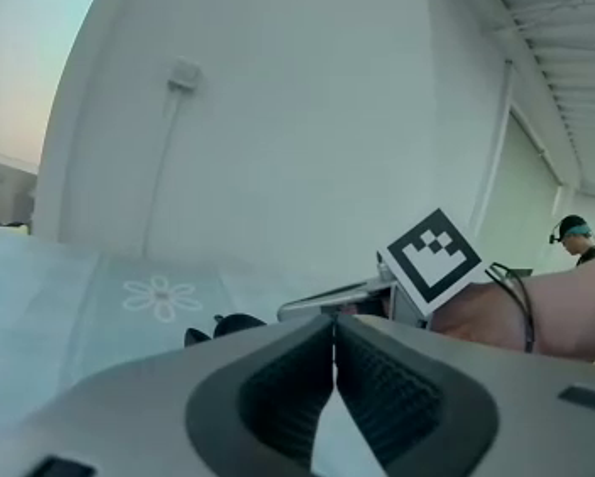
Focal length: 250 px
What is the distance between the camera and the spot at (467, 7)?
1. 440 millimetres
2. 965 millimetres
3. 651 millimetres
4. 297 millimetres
2
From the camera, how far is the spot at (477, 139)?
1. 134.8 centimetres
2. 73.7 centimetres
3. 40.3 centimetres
1
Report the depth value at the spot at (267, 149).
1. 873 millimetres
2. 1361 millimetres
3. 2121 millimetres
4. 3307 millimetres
1
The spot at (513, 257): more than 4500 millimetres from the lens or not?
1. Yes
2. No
2
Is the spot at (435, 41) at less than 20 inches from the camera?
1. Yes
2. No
2
